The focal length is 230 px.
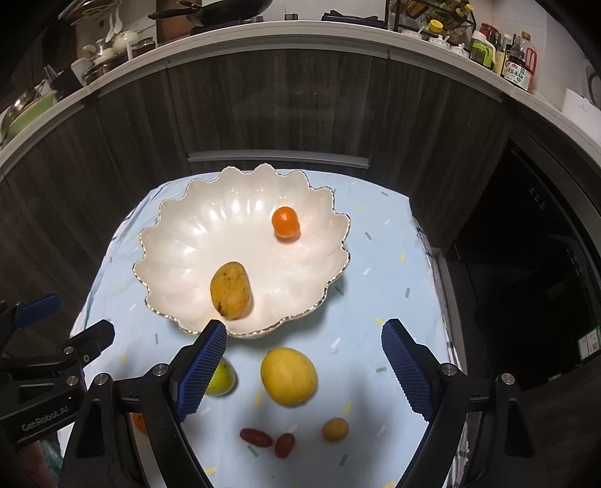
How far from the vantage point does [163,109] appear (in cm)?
50.2

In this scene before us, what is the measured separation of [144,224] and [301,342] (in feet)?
1.179

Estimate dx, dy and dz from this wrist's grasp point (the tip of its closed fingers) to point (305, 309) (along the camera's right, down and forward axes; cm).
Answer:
(0.0, 1.2, 9.2)

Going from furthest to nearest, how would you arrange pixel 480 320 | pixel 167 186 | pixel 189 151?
pixel 189 151 > pixel 480 320 > pixel 167 186

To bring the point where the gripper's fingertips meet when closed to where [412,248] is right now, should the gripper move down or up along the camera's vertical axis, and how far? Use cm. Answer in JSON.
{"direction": "up", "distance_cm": 5.4}

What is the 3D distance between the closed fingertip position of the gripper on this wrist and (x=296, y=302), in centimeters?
14.1

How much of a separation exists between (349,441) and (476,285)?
0.681 metres

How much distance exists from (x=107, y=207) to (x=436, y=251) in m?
1.390

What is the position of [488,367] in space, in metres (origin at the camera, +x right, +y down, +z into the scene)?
(0.550, 0.322, 0.471)

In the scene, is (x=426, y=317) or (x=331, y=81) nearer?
(x=426, y=317)

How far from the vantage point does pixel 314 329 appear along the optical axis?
0.268m

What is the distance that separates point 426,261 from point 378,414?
0.750 feet

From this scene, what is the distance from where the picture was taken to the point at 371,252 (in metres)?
0.339

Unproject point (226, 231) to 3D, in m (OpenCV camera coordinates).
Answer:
(-0.124, -0.045, 0.356)

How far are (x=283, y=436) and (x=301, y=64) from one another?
0.689 meters

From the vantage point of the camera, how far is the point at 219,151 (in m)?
0.640

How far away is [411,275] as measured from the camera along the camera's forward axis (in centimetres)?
30.8

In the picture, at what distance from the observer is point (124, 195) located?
757 mm

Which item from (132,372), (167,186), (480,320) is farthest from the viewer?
(480,320)

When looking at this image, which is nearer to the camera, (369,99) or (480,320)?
(369,99)

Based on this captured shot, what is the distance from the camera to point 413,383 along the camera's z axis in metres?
0.073

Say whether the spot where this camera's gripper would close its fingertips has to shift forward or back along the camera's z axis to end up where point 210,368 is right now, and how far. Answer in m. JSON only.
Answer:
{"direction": "back", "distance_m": 0.041}

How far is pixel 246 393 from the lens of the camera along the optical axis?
0.219m

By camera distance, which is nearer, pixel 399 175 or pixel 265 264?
pixel 265 264

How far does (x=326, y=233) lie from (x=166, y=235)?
0.776 ft

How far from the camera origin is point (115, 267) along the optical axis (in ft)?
0.983

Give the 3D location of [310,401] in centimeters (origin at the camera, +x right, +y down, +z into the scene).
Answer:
(0.7, 15.3, 21.6)
